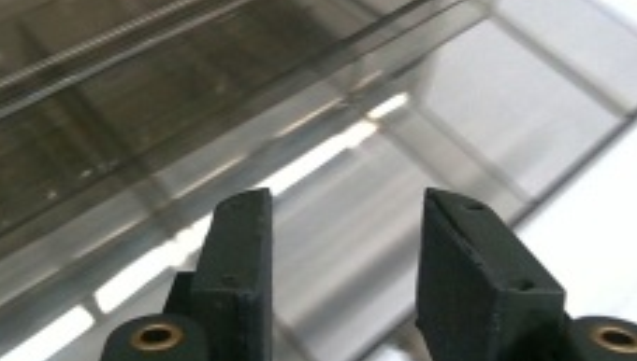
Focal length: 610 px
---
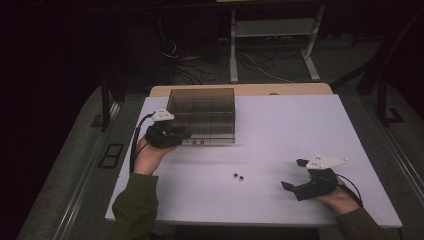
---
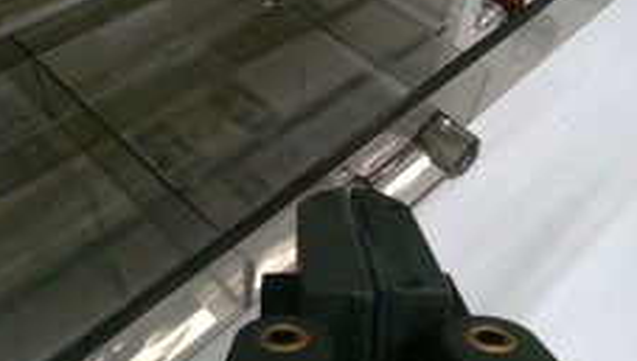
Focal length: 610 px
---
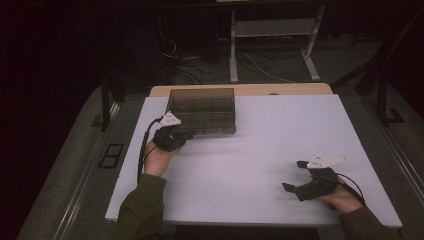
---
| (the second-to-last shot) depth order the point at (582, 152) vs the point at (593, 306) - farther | the point at (582, 152) |
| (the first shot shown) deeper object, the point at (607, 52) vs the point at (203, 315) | the point at (607, 52) |
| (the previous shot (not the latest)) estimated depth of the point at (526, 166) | 24 centimeters |
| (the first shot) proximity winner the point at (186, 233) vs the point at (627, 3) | the point at (186, 233) |
